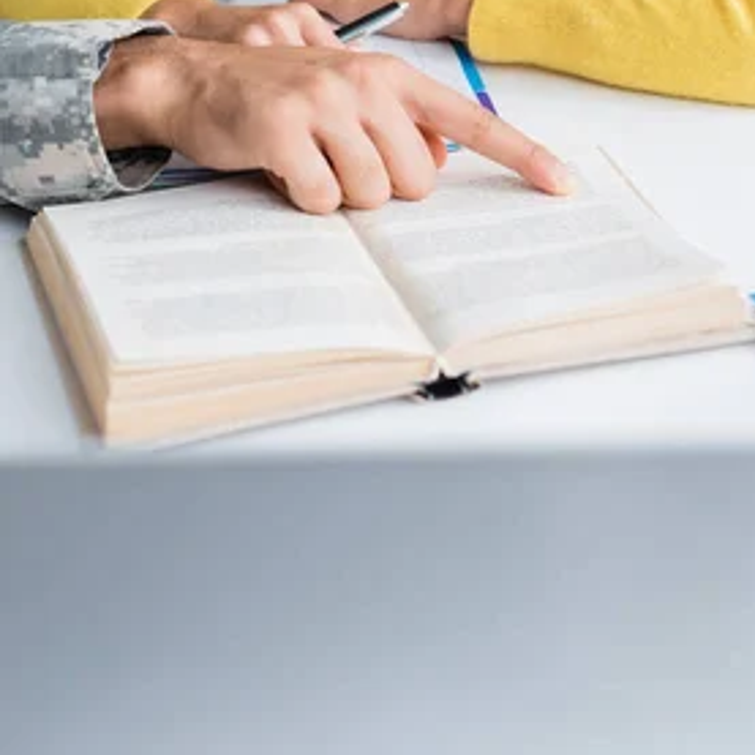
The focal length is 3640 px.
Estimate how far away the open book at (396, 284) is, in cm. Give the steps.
Opposite edges: (67, 361), (706, 257)
Physical size ~ 26.0 cm
Size in pixels = sqrt((706 - 67)**2 + (361 - 257)**2) = 647 px
Depth = focal length * physical size / size in pixels = 3640 * 26.0 / 647 = 146.3 cm
